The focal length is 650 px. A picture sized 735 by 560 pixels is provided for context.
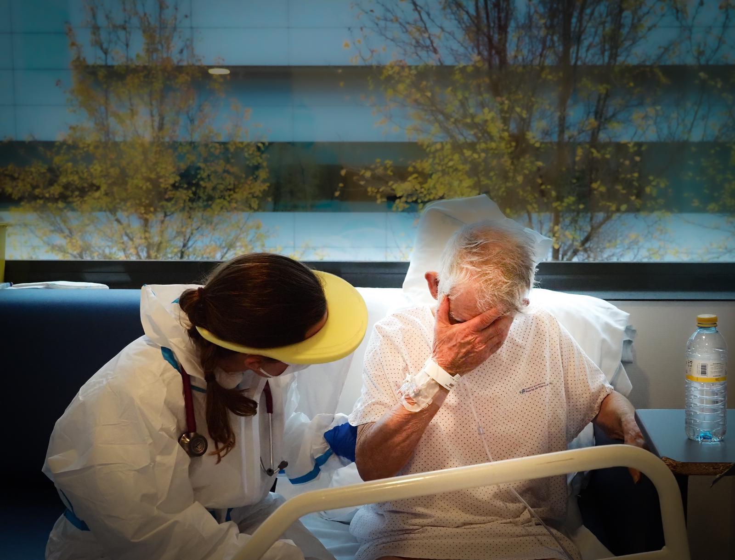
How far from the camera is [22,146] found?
10.2 feet

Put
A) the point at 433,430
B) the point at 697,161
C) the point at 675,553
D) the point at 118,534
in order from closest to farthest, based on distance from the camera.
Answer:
the point at 675,553 < the point at 118,534 < the point at 433,430 < the point at 697,161

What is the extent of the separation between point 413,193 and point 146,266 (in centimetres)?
131

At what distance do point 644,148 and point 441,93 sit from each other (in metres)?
0.93

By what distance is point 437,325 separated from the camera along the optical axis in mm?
1663

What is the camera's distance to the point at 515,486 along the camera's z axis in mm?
1710

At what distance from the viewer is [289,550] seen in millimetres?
1405

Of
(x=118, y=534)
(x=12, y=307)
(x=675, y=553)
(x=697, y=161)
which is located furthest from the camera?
(x=697, y=161)

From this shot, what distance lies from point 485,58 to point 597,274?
1093mm

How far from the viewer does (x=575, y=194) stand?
2918mm

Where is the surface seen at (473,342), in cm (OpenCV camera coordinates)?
(26, 16, 160)

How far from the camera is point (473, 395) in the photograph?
174 cm

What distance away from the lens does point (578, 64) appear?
113 inches

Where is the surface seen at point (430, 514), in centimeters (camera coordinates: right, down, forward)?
(16, 61, 167)

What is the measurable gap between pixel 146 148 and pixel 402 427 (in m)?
2.11

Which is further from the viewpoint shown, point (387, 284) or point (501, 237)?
point (387, 284)

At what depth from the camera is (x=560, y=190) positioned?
9.59 feet

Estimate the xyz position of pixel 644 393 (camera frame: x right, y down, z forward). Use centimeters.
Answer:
(103, 42, 240)

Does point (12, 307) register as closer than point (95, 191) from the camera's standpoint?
Yes

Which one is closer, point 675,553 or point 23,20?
point 675,553

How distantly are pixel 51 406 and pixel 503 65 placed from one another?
7.57 ft

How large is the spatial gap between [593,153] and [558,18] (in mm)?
608

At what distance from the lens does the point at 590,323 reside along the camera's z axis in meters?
2.24
